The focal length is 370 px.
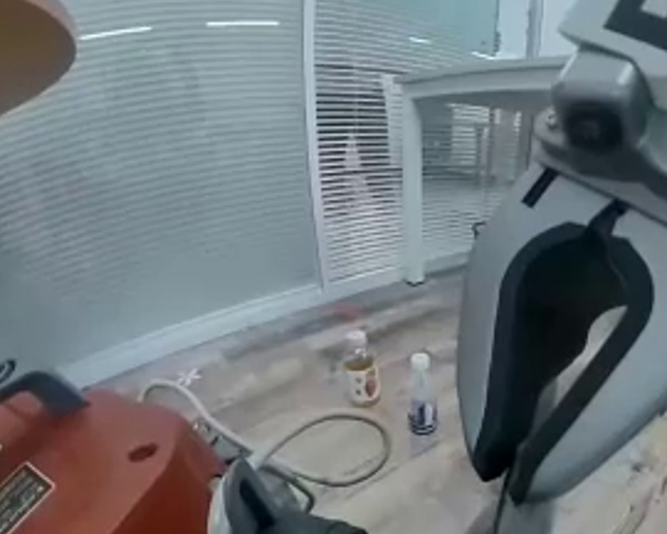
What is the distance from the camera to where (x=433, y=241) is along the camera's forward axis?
5.204 ft

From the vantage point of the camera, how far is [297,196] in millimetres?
1302

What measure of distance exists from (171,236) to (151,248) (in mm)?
65

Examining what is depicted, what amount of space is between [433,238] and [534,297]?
59.35 inches

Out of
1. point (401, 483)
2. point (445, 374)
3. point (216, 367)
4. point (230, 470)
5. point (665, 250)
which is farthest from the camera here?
point (216, 367)

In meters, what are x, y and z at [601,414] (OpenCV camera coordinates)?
(0.074, 0.040, 0.080)

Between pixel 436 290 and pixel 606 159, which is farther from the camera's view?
pixel 436 290

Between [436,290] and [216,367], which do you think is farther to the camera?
[436,290]

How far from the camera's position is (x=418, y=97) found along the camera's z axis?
1260 mm

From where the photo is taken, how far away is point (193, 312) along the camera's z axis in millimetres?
1242

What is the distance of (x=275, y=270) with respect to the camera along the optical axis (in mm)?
1329

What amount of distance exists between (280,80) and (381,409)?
99.1 centimetres

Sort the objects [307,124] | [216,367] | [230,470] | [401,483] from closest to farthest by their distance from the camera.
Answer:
1. [230,470]
2. [401,483]
3. [216,367]
4. [307,124]

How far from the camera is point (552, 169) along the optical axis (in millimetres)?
120

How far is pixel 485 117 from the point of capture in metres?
1.538

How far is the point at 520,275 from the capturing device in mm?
120

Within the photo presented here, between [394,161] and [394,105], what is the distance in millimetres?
201

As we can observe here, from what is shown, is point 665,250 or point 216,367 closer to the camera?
point 665,250

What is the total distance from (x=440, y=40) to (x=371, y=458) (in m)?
1.433

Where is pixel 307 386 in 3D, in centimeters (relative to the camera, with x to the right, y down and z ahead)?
(-7.4, 29.1, 93.0)

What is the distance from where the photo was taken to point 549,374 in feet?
0.421

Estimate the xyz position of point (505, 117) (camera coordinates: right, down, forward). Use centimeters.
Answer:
(72.0, -72.0, 159.5)

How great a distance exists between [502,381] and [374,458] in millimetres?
636
